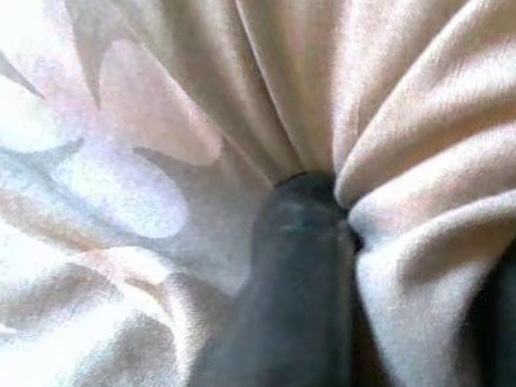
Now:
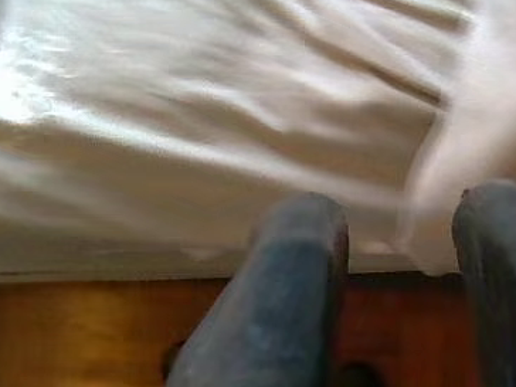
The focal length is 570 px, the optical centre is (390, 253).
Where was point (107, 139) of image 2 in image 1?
out of view
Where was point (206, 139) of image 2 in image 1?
out of view
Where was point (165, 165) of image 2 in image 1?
out of view
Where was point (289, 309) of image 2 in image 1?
on the gripper
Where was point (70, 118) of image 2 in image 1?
out of view
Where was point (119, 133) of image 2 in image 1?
out of view
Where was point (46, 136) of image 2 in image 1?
out of view
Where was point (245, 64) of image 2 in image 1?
out of view
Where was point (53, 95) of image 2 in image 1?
out of view
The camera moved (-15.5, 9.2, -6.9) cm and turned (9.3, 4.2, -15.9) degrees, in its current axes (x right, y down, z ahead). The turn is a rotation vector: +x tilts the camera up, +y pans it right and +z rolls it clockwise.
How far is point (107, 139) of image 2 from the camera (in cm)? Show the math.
In image 1: out of view, so can't triangulate
Depth by eye ≈ 25.6 cm
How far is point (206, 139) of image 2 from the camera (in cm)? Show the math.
In image 1: out of view, so can't triangulate
Depth by eye ≈ 25.2 cm
